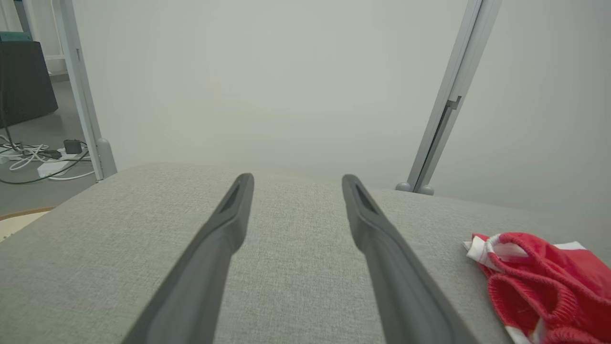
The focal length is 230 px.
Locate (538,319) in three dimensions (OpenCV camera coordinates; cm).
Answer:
(18.4, 12.1, 17.2)

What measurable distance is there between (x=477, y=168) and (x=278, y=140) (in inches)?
22.79

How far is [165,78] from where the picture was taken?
653 millimetres

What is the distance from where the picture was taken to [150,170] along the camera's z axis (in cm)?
40.3

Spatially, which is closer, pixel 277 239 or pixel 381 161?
pixel 277 239

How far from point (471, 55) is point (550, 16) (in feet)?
0.582

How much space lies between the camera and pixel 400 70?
1.879 feet

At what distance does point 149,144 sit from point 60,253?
0.616 m

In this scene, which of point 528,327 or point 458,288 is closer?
point 528,327

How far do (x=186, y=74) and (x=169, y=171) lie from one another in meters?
0.363

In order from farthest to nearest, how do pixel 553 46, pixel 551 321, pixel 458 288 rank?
pixel 553 46
pixel 458 288
pixel 551 321

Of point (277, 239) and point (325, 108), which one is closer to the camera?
point (277, 239)

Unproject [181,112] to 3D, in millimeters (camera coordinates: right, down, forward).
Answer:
(-368, -160, 692)

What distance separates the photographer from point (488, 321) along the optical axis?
197mm

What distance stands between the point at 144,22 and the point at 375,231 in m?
0.789

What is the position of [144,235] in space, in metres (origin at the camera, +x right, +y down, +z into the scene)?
(-0.176, 0.077, 0.253)

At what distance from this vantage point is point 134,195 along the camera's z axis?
0.324 meters

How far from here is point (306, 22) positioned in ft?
1.812

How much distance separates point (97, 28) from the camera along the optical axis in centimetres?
61.3

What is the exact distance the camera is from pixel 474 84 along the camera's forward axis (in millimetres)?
565

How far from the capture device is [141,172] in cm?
39.5

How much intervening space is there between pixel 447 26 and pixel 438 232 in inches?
19.08

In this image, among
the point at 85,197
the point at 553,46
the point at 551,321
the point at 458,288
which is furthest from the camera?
the point at 553,46
